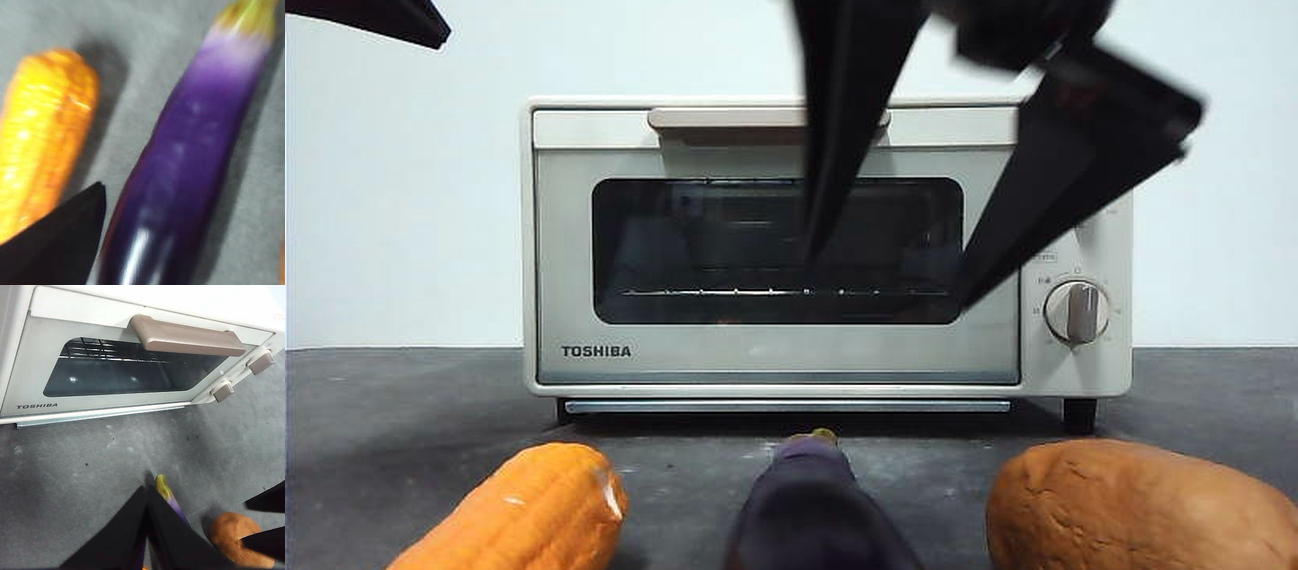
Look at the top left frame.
Straight-line distance, gripper fingertips to the eggplant at (192, 144) in cm? Number only.
5.9
